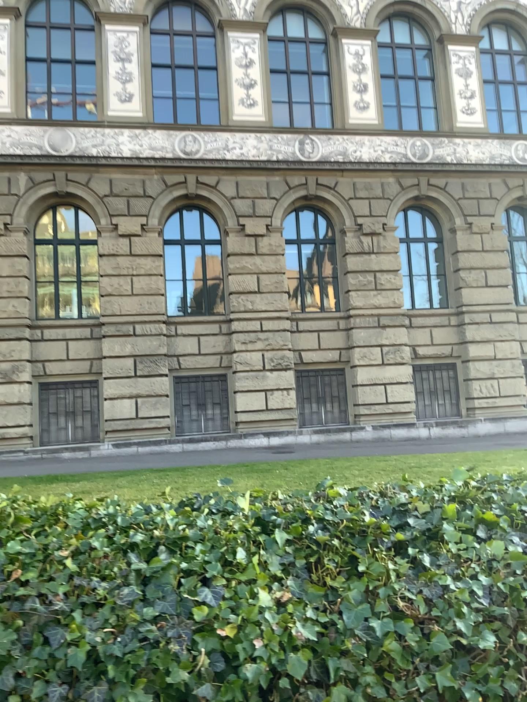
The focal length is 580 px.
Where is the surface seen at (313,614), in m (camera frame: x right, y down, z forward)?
(0.13, 0.69, 1.48)

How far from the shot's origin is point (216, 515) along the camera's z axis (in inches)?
76.1

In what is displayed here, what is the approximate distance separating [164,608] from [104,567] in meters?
0.23

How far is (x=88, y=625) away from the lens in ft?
4.61

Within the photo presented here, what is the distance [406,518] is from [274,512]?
1.43 ft

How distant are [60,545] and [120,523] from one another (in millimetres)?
199

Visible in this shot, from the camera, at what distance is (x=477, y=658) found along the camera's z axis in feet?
4.78

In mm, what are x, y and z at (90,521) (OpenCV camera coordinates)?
(-534, 553, 1809)

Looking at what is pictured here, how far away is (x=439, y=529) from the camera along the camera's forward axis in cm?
184

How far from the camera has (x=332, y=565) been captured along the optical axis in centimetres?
167

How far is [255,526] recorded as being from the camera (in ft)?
6.09

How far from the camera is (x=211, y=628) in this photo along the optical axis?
143 cm

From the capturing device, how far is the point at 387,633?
1480mm

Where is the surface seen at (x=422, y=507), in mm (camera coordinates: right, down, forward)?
(545, 558, 1980)

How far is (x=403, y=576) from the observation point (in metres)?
1.63
